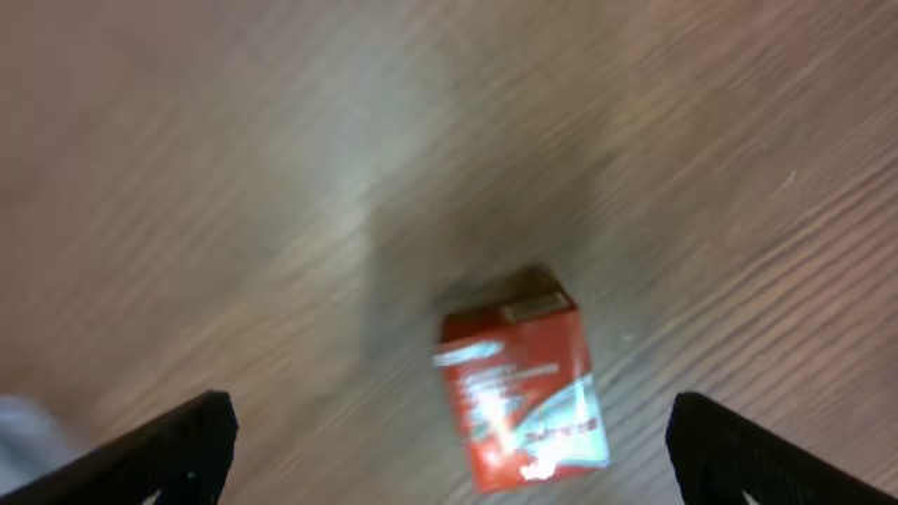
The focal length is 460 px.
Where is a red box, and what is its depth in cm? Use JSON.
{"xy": [512, 351], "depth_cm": 21.1}
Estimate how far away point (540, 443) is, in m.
0.22
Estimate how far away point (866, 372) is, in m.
0.25
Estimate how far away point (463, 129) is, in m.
0.22
